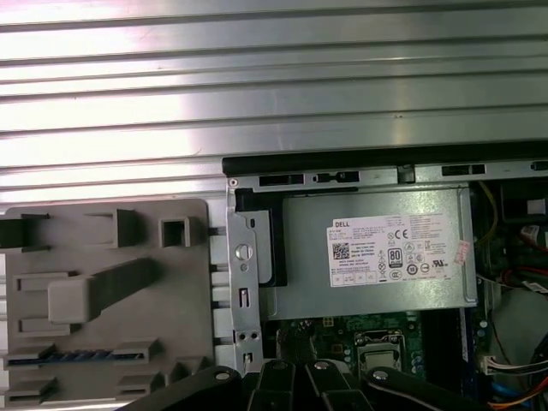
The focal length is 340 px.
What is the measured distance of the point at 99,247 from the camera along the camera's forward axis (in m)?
0.363

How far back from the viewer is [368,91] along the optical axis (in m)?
0.377

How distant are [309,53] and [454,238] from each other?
10.37 inches

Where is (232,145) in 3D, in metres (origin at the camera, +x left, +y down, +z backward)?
(0.044, -0.071, -0.373)

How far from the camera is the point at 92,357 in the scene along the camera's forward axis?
343 mm

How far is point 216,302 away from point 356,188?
22.7cm

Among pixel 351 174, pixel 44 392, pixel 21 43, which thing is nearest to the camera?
pixel 351 174

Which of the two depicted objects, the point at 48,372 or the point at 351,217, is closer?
the point at 351,217

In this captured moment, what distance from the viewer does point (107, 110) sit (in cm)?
37.4

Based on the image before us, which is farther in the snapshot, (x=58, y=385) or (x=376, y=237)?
(x=58, y=385)

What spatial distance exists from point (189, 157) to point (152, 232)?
0.091 meters

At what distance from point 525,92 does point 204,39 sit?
36.5 centimetres

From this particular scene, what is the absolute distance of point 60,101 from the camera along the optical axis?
0.374 meters

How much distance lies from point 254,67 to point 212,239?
19.6 centimetres

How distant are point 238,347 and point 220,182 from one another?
0.210 meters

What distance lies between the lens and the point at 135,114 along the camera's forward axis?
37.4cm

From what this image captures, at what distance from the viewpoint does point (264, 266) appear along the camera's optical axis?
20.1cm

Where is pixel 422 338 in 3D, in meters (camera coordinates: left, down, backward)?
(-0.156, 0.134, -0.352)

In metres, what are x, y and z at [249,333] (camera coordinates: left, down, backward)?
(0.014, 0.072, -0.198)

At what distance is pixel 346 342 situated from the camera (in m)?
0.349

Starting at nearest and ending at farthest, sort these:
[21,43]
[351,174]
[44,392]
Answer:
[351,174] < [44,392] < [21,43]

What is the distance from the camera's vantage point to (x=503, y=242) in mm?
344
